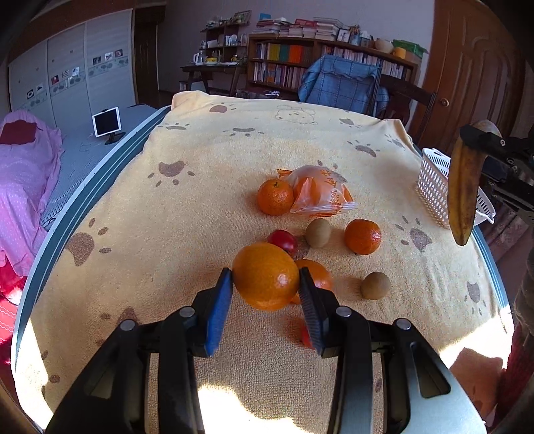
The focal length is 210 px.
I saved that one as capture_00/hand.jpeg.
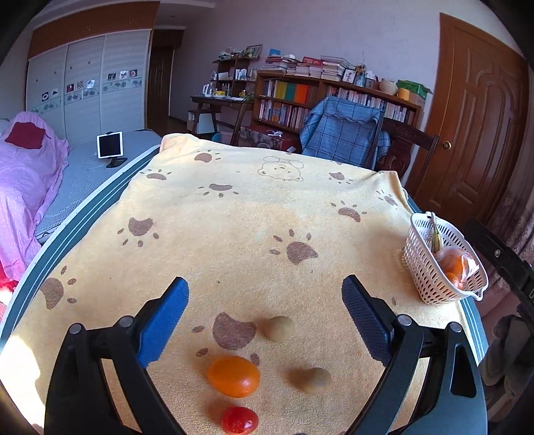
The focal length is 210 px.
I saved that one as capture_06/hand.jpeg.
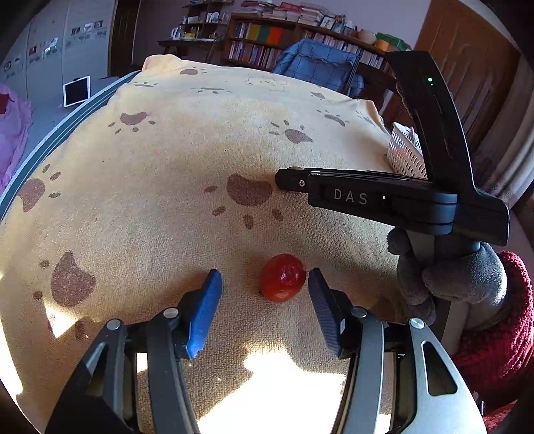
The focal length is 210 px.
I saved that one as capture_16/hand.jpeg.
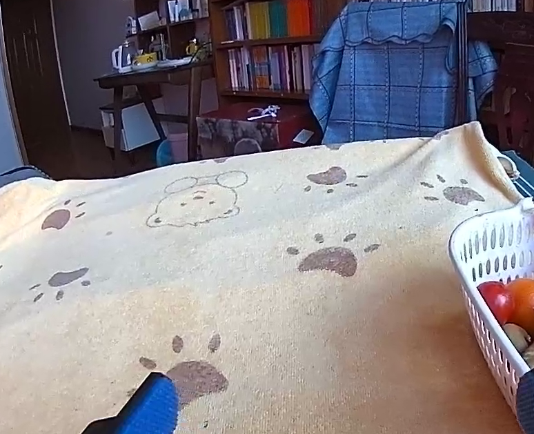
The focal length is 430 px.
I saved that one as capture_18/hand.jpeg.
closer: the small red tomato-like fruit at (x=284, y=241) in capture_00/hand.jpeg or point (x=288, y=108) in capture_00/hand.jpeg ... The small red tomato-like fruit at (x=284, y=241) in capture_00/hand.jpeg
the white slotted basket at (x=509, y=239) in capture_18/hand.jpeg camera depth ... 24.5cm
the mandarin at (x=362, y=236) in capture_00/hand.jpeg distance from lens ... 18.5cm
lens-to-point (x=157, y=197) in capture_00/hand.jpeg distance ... 23.2cm
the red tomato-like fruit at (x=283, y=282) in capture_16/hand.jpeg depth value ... 11.2cm
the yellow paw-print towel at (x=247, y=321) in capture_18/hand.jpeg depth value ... 28.9cm
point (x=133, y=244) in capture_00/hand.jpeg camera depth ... 18.2cm
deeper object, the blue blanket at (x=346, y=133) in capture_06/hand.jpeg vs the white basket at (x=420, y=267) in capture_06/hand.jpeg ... The blue blanket
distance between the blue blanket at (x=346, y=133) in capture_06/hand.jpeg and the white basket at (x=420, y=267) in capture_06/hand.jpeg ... 126.1cm
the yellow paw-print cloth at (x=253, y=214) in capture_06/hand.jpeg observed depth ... 31.7cm
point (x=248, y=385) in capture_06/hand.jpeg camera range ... 12.0cm
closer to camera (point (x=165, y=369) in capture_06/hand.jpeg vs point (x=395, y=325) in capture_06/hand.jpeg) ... Point (x=395, y=325) in capture_06/hand.jpeg
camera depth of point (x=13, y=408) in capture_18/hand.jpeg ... 24.1cm
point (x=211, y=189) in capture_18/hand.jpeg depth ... 47.6cm
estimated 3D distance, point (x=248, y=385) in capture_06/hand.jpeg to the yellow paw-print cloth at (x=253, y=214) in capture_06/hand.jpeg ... 23.8cm
